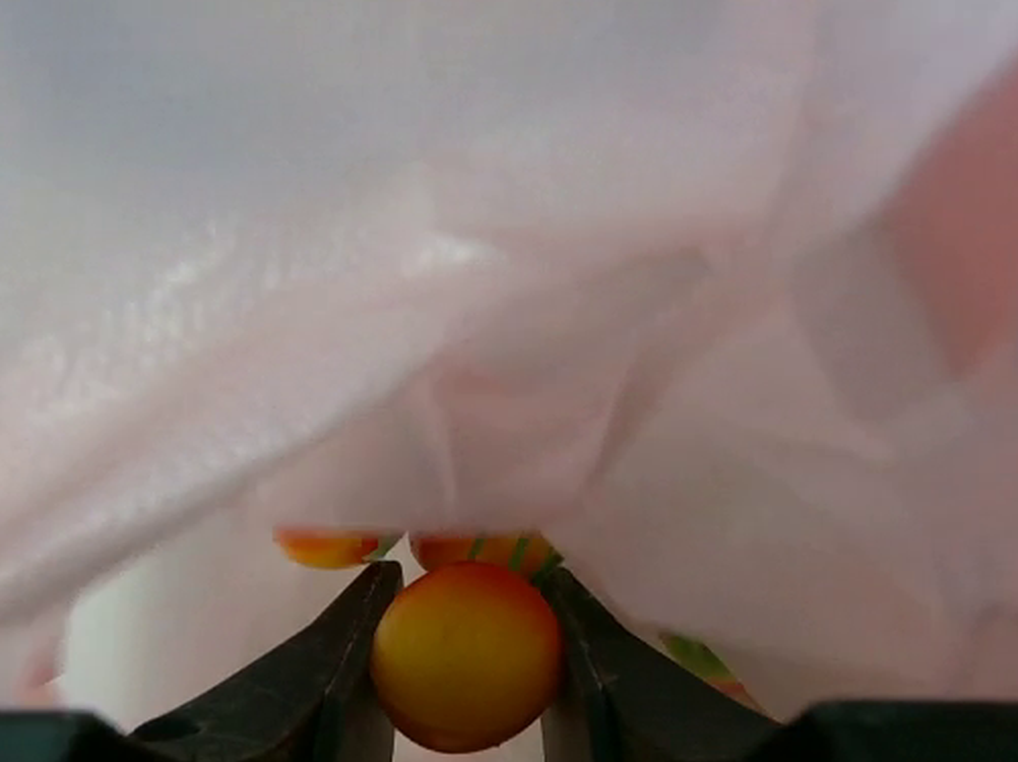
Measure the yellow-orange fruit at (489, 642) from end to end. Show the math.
Physical size ≈ 2.7 cm
Edges: (386, 711), (547, 604)
Size in pixels = √((547 − 386)² + (711 − 604)²) = 193 px
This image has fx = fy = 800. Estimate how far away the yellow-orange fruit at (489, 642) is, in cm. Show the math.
Distance = focal length × physical size ÷ size in pixels = 800 × 2.7 ÷ 193 = 11.2 cm
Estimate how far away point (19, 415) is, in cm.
20.7
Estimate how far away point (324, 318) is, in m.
0.185
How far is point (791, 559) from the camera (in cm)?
17.0
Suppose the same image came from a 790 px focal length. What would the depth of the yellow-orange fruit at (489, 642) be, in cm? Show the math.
Distance = focal length × physical size ÷ size in pixels = 790 × 2.7 ÷ 193 = 11.1 cm
